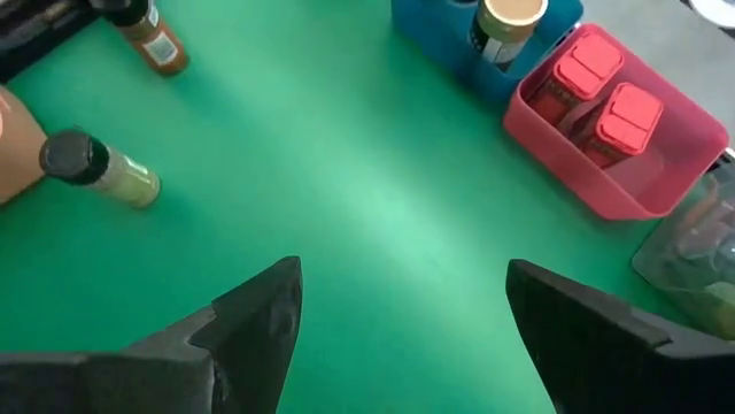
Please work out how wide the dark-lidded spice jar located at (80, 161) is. Somewhere near 3.9 cm.
